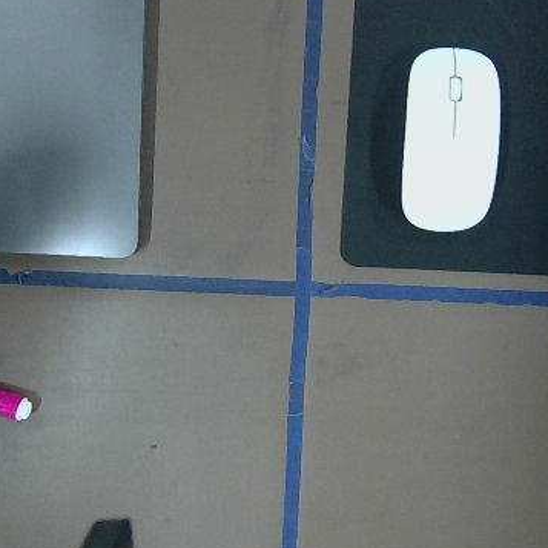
object width the mouse seen at (452, 135) - 6 centimetres.
length estimate for the mouse seen at (452, 135) - 11 centimetres.
